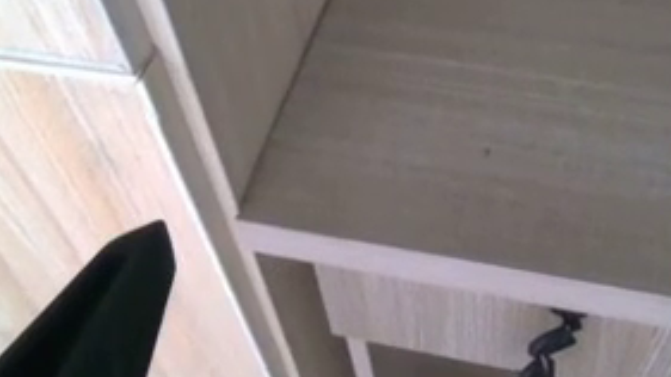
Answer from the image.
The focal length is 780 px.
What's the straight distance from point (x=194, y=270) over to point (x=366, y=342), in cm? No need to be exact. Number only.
18
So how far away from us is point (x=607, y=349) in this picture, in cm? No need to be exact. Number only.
43
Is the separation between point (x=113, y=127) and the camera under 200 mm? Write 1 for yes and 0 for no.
0
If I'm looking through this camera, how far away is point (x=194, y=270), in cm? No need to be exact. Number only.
43
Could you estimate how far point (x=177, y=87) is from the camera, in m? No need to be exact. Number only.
0.34
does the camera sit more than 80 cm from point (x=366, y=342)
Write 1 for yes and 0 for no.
0
